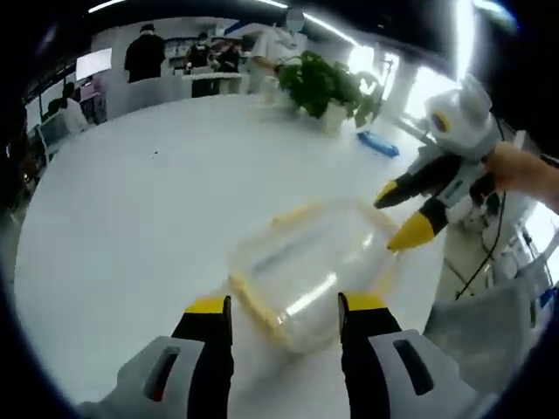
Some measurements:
What's the front-to-back distance from pixel (x=248, y=273) to pixel (x=273, y=70), relative to the camera?
A: 852 millimetres
B: 503 millimetres
C: 297 millimetres
D: 1444 millimetres
A
Distance from pixel (x=147, y=246) to pixel (x=219, y=243)?
A: 164 millimetres
B: 263 millimetres
C: 102 millimetres
D: 63 millimetres
C
What's the z-distance of pixel (x=158, y=181) from the camera?
A: 161 millimetres
B: 278 millimetres
C: 94 millimetres
B
